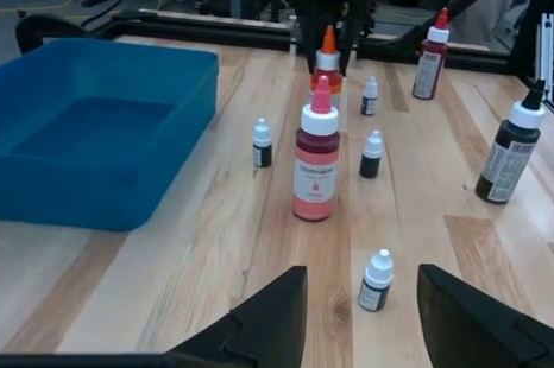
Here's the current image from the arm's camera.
Q: If you spun the picture half a turn, which of the red cap at column 321, row 99 or the red bottle at column 316, row 164 would sit lower in the frame?
A: The red cap.
Q: Would the white cap at column 379, row 271 have a bigger row number than the red cap at column 321, row 99 in an image array where row 0 is the top?
A: Yes.
